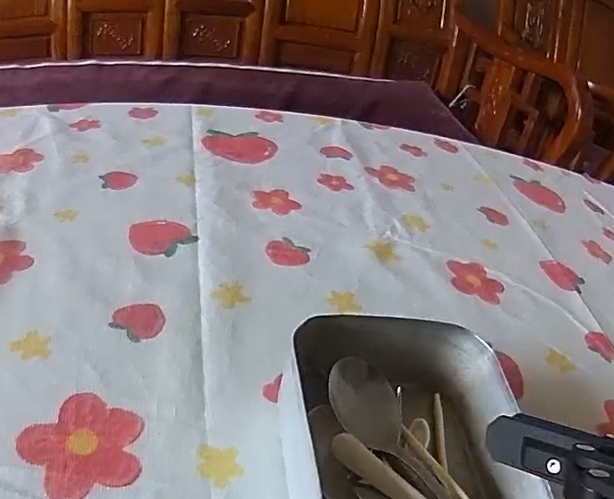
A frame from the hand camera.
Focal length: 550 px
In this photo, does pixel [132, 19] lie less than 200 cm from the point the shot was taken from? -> Yes.
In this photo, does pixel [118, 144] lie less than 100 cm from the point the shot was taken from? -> Yes.
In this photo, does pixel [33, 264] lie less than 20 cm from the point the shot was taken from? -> No.
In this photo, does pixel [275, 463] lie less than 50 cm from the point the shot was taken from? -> Yes.
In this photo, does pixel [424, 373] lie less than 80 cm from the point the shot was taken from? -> Yes.
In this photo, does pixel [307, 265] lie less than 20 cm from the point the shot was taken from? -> No.
